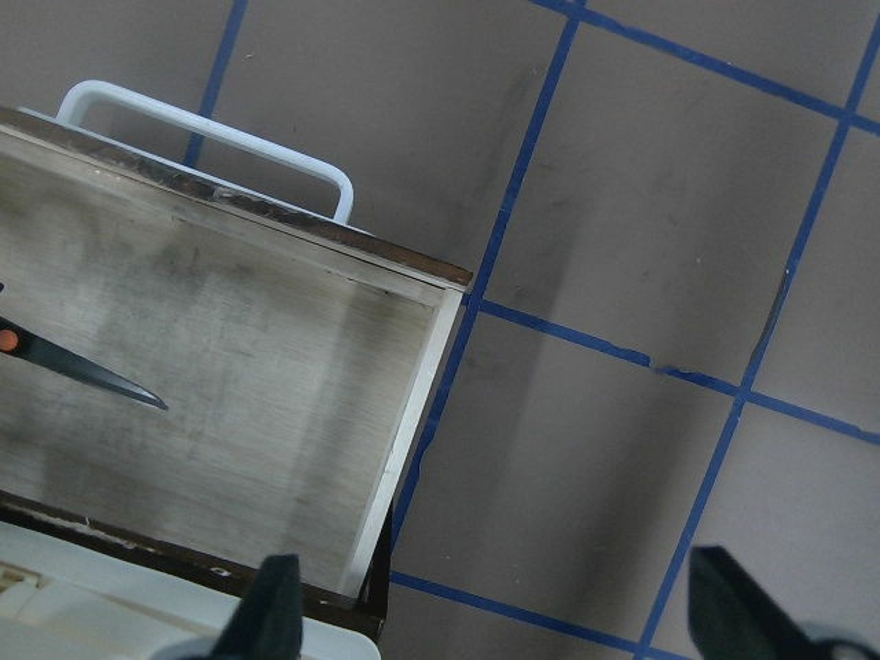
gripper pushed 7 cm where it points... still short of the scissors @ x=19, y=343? Yes.
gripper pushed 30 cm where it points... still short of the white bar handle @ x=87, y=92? No.
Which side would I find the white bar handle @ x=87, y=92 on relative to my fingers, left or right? Left.
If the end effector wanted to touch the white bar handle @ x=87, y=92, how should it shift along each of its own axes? Left: 20.8 cm / up: 16.8 cm / forward: 20.3 cm.
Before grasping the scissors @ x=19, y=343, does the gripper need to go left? Yes.
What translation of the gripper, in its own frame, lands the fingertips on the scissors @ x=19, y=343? Left: 20.8 cm / up: 3.9 cm / forward: 13.5 cm.
